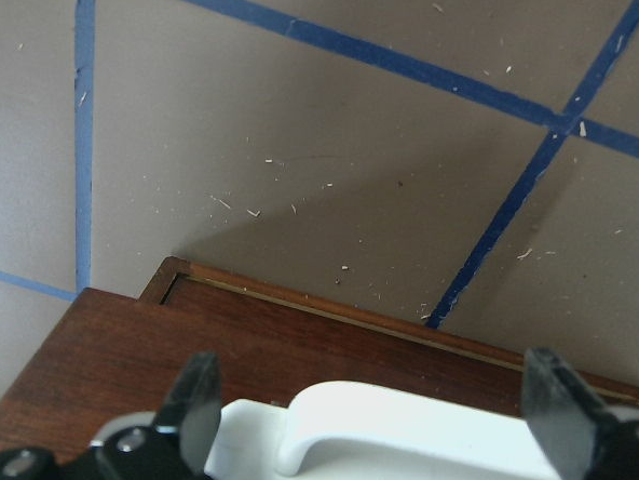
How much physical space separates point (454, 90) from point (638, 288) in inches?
6.71

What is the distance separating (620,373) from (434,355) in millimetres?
135

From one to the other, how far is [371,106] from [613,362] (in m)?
0.244

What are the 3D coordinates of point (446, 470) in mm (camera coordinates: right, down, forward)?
(44, 79, 174)

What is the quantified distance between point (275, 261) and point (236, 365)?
8.0cm

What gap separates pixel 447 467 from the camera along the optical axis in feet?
0.568

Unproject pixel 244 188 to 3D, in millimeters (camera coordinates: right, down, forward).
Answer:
(-44, -30, 295)

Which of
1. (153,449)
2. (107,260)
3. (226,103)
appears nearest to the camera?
(153,449)

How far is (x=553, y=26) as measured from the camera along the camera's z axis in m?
0.220

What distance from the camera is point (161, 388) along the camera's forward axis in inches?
9.64

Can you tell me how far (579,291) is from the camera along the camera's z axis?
0.306m

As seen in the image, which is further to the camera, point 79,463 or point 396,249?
point 396,249

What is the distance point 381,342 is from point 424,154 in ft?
0.413

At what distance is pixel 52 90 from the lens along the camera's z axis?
0.275m

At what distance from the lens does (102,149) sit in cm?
29.3

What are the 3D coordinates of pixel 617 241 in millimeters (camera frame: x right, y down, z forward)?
(169, 1, 281)

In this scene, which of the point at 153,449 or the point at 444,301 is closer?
the point at 153,449

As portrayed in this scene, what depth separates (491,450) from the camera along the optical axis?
0.157 m

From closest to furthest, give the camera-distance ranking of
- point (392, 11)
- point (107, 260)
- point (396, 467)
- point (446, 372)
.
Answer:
point (396, 467)
point (392, 11)
point (446, 372)
point (107, 260)

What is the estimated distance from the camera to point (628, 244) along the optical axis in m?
0.281

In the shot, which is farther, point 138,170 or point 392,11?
point 138,170

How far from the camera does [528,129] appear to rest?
0.249 metres

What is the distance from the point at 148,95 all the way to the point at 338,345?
18.0 centimetres
